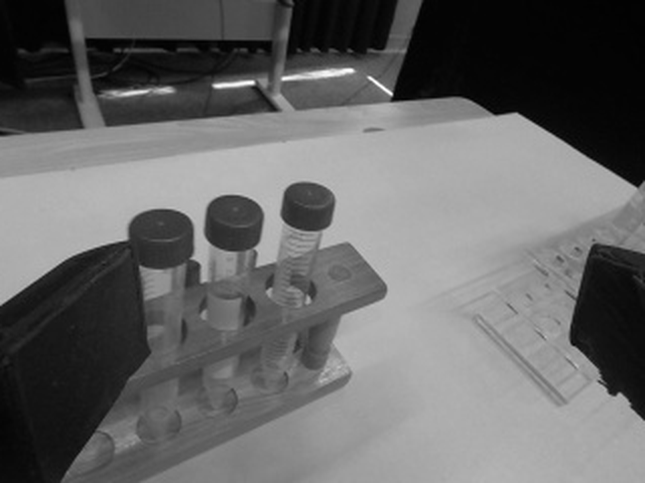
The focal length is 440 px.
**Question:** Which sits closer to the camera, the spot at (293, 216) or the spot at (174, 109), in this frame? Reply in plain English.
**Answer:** It's the spot at (293, 216).

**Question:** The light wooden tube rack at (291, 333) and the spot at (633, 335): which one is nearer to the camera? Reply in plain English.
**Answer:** It's the spot at (633, 335).

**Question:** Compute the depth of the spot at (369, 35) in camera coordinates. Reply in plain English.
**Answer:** Around 252.8 cm.

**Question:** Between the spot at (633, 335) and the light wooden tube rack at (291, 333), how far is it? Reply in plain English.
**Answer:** roughly 13.5 cm

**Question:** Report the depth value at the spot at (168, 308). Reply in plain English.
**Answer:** It's 15.6 cm away.

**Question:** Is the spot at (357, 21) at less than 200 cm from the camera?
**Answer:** No.

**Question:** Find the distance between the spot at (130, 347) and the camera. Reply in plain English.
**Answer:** That's 7.9 cm.

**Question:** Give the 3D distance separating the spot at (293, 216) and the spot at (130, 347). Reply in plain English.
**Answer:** roughly 9.8 cm

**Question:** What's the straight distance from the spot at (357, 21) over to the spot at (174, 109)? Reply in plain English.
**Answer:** roughly 130.0 cm

